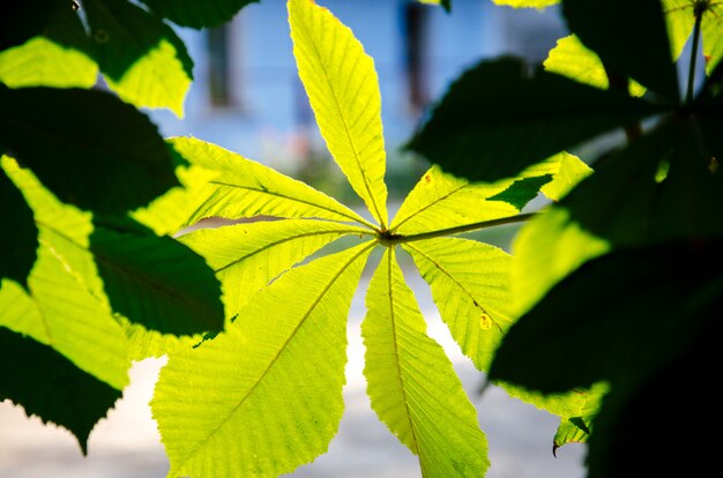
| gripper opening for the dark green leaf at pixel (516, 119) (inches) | 2 |
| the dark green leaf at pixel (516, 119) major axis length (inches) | 4 |
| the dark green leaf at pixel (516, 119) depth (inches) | 21 |
